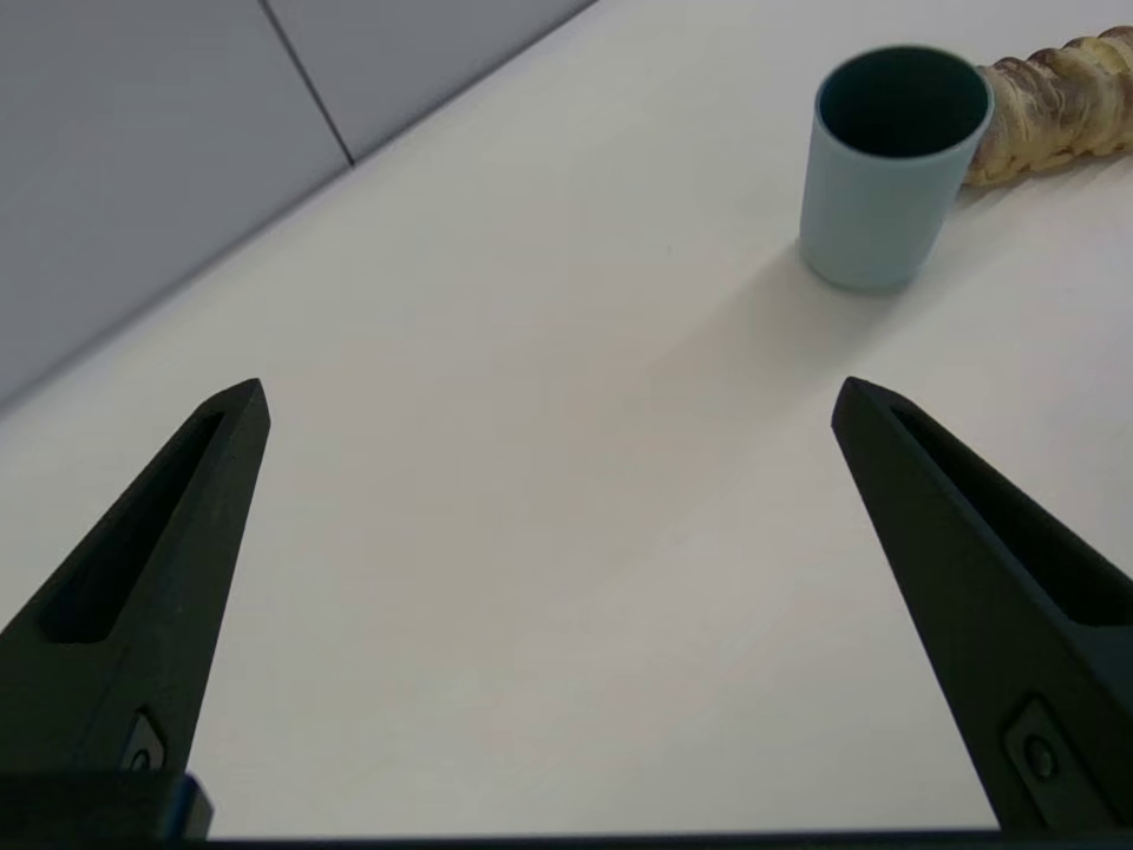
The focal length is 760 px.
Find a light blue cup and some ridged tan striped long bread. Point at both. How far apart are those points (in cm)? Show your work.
Light blue cup: at (903, 98), depth ≈ 36.5 cm
Ridged tan striped long bread: at (1102, 96), depth ≈ 38.2 cm
Difference across the image ≈ 11.0 cm
Depth difference = 38.2 - 36.5 = 1.7 cm
Distance = √(difference across the image² + depth difference²) = √(11.0² + 1.7²) = 11.1 cm
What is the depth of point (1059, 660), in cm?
7.3
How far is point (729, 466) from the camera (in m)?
0.388
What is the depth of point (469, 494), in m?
0.418
